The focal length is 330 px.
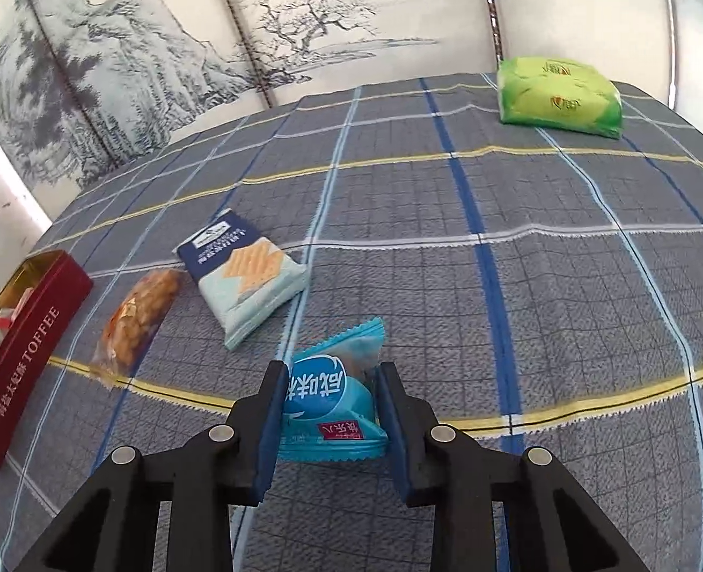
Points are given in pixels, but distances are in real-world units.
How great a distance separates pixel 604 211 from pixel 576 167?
62 millimetres

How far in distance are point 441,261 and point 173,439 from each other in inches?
6.80

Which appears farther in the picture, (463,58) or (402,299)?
(463,58)

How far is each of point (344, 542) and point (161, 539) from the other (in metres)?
0.082

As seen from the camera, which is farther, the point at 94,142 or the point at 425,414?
the point at 94,142

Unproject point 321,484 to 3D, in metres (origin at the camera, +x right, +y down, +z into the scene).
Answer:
(-0.011, 0.078, 0.114)

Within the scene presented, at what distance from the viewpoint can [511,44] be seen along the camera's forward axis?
0.455 metres

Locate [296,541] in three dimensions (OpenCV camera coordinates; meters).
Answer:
(-0.019, 0.098, 0.098)

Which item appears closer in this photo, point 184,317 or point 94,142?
point 184,317

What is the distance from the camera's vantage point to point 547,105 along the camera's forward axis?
0.793 feet

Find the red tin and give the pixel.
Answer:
[25,358]

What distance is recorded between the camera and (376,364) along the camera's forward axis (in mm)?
119

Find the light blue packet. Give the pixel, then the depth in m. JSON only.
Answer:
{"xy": [331, 396], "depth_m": 0.100}

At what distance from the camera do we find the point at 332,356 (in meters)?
0.112

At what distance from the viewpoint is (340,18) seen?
0.480 meters

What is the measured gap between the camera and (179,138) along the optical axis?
0.685 meters

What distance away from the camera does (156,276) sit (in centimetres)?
20.5

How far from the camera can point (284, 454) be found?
99 millimetres

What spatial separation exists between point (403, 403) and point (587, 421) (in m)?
0.083
